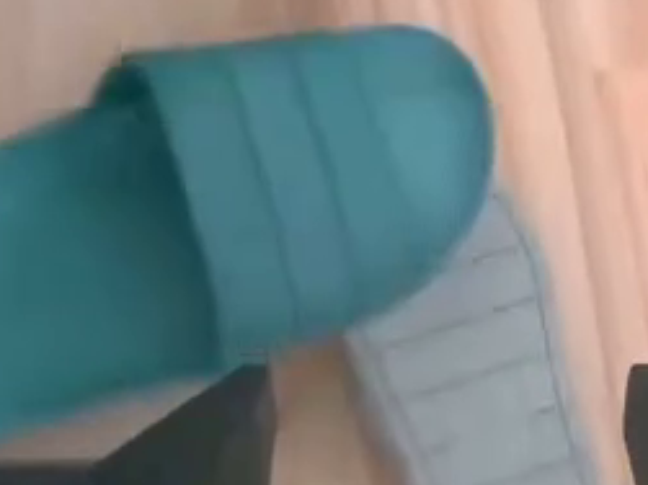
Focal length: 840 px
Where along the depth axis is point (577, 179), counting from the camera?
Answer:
45.4 cm
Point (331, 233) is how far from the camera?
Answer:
25.6 cm
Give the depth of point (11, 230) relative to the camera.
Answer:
28.0 cm
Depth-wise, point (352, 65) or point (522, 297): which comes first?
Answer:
Point (352, 65)
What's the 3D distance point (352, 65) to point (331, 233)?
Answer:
5.9 cm
